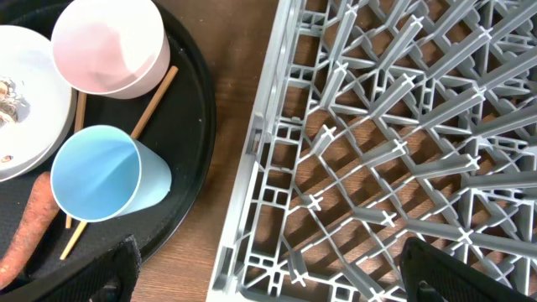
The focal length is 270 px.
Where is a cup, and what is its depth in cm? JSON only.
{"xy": [111, 46], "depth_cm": 32.3}
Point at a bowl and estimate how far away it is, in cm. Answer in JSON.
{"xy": [32, 137], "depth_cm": 31.3}
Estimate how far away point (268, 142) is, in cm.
28.3
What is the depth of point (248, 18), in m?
0.332
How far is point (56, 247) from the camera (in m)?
0.291
